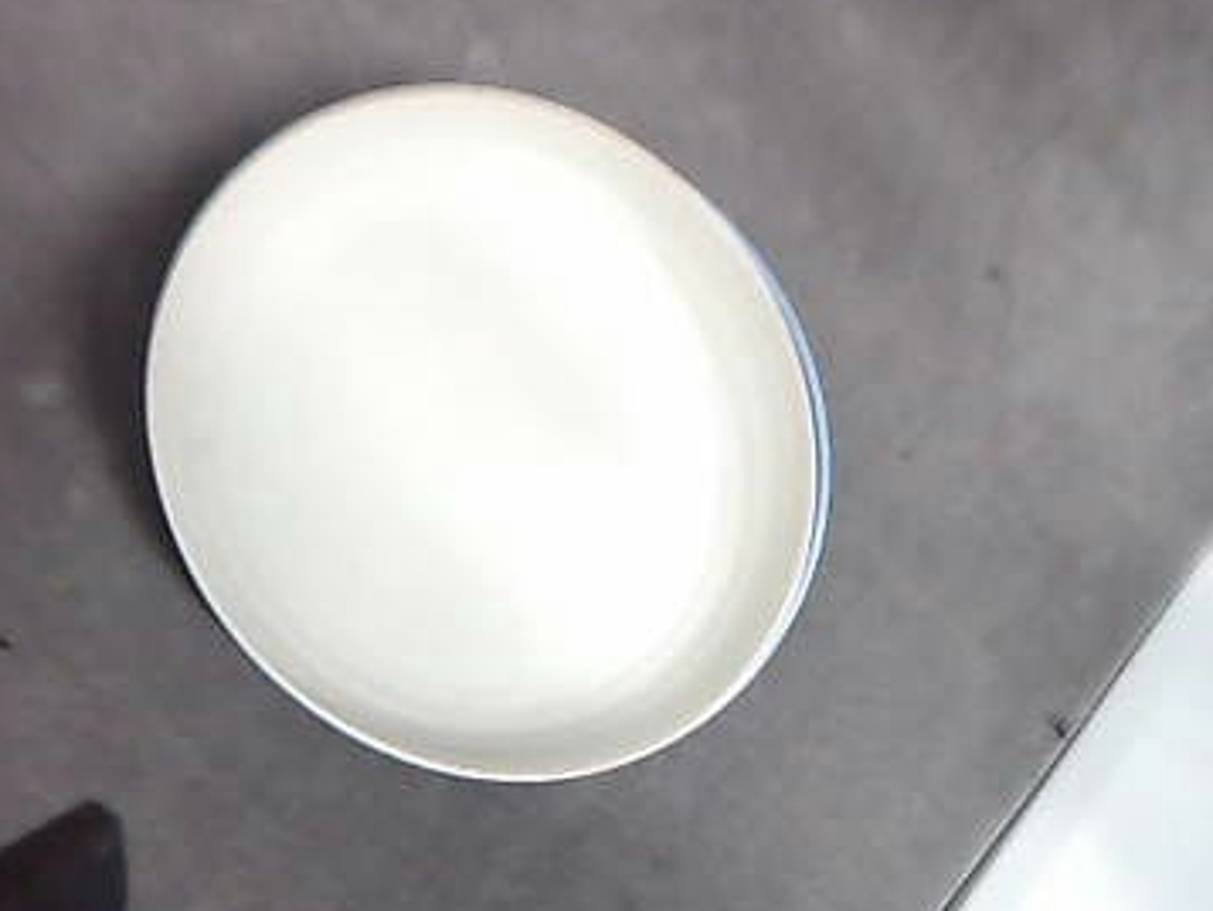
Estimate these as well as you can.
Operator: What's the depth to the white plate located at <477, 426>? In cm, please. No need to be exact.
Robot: Roughly 46 cm from the viewpoint.
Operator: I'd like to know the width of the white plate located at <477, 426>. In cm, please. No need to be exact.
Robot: Approximately 21 cm.
